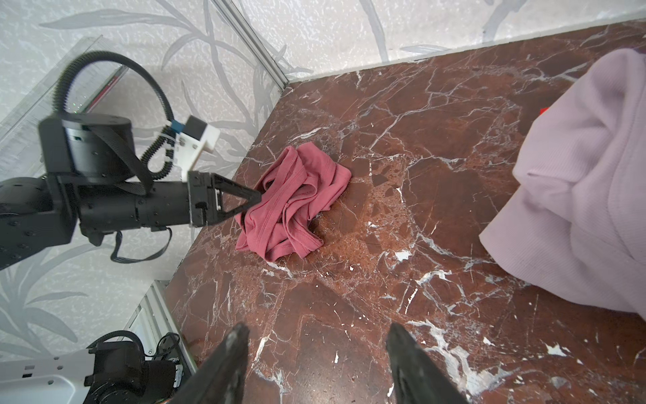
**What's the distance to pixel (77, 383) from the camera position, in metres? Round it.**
0.31 metres

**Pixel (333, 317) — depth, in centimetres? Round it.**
33 centimetres

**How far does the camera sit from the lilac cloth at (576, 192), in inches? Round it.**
7 inches

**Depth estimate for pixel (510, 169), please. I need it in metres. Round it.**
0.29 metres

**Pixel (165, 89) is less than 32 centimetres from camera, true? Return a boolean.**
False

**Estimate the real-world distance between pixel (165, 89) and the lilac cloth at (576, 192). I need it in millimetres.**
782 millimetres

